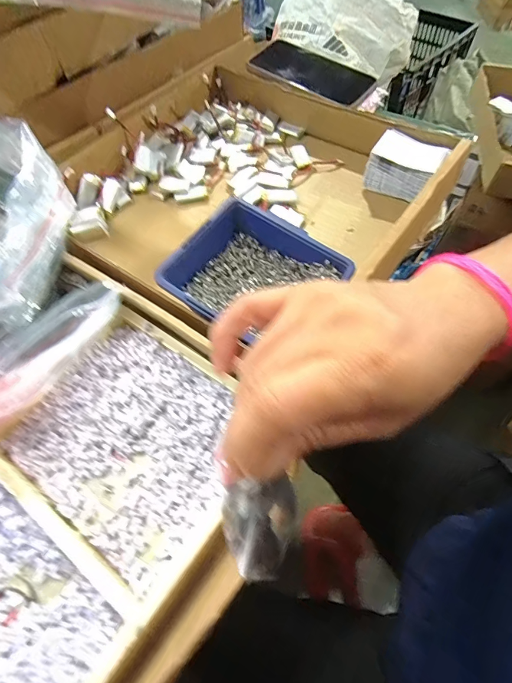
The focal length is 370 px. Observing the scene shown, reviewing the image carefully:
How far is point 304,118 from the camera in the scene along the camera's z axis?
0.505 m

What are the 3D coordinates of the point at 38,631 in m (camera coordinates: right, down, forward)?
(-0.141, 0.188, 0.243)

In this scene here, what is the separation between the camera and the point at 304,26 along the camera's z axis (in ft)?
3.428

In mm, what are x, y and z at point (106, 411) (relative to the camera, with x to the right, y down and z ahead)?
(-125, 59, 313)

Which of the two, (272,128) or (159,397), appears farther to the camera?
(272,128)

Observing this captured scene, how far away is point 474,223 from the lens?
2.463ft

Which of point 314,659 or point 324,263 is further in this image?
point 314,659

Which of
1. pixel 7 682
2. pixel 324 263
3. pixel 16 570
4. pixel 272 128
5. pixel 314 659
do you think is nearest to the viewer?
pixel 7 682

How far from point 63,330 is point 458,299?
0.285m

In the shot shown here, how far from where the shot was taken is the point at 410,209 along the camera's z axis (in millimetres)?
360

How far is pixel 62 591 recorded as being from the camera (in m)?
0.253

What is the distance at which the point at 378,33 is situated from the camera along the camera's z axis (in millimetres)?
1021

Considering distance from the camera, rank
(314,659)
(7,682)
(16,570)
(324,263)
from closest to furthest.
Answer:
(7,682), (16,570), (324,263), (314,659)

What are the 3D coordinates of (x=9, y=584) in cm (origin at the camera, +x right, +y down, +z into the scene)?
(-17.1, 16.9, 25.9)

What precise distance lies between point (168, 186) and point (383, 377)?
0.413 m

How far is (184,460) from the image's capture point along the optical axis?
0.943 ft

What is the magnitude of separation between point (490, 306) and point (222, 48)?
570mm

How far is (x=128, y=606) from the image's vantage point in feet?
0.781

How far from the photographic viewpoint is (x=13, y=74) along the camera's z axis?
399 millimetres

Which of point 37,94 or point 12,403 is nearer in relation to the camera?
point 12,403

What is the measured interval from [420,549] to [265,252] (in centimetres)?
34.3

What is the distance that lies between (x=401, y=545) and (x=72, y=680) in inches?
14.24

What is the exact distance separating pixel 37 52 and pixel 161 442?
437 millimetres
